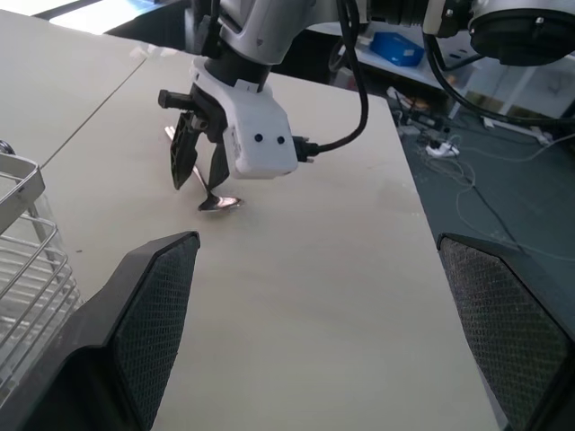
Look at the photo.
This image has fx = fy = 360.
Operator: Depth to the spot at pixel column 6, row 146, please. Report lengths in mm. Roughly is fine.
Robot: 135 mm.
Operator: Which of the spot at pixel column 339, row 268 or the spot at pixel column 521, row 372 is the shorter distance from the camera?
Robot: The spot at pixel column 521, row 372.
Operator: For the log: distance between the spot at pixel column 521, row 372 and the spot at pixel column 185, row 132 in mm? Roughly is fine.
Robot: 278 mm.
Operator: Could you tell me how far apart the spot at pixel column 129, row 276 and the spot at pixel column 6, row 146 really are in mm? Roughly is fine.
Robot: 108 mm.
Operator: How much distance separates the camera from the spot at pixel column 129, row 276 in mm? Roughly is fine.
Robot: 70 mm.
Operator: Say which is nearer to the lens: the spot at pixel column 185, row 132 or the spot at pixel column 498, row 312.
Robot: The spot at pixel column 498, row 312.
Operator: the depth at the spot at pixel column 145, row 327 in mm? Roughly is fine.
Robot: 68 mm.
